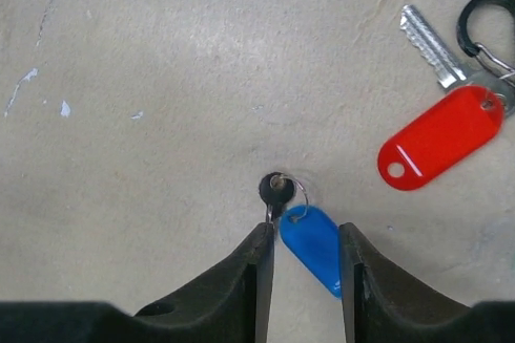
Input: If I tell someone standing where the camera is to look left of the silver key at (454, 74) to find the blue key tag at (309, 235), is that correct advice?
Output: Yes.
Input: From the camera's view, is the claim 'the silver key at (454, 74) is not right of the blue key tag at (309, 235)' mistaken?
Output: Yes.
